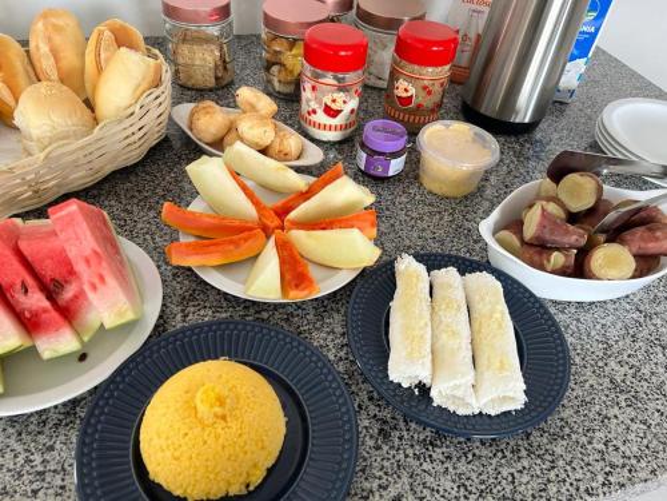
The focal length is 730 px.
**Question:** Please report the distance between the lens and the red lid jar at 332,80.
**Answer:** Roughly 1078 mm

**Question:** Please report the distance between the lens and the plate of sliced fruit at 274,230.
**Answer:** Roughly 937 mm

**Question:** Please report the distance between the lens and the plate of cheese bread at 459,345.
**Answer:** Roughly 803 mm

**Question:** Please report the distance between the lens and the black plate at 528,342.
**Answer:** Roughly 840 mm

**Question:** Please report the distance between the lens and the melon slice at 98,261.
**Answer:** Roughly 772 mm

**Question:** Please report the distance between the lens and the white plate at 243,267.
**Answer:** Roughly 903 mm

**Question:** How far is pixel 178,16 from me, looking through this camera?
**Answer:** Roughly 1115 mm

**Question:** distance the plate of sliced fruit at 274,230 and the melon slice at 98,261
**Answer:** Roughly 242 mm

